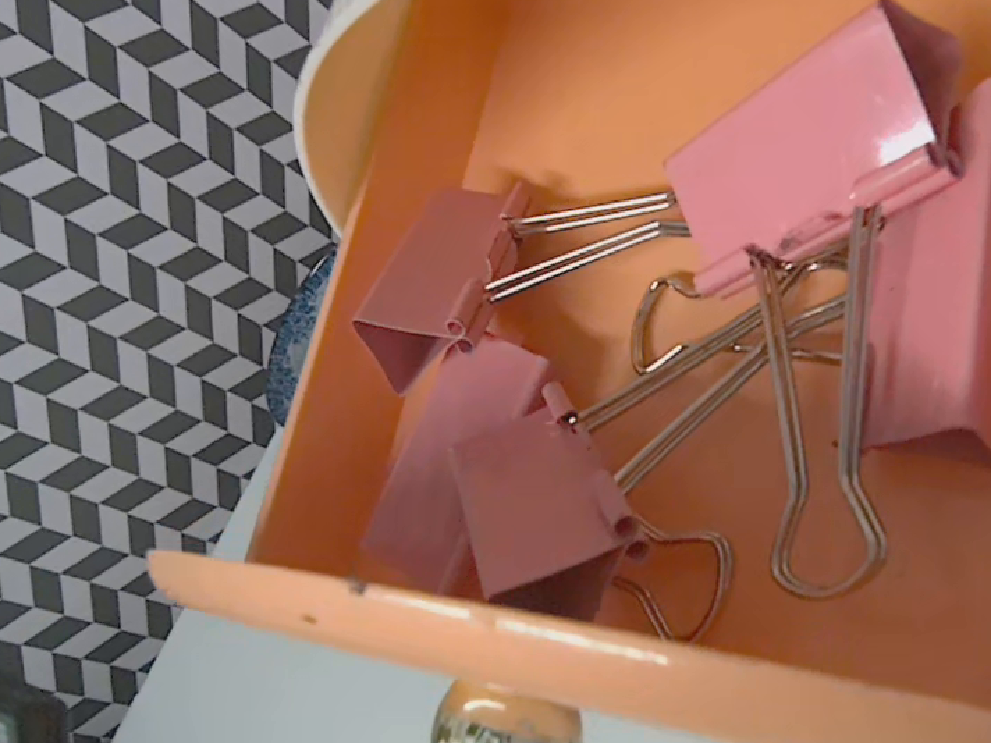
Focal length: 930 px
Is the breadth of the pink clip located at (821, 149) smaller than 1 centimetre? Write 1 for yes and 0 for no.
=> 0
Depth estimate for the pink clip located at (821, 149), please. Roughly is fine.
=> From the lens, the pink clip located at (821, 149) is about 15 centimetres away.
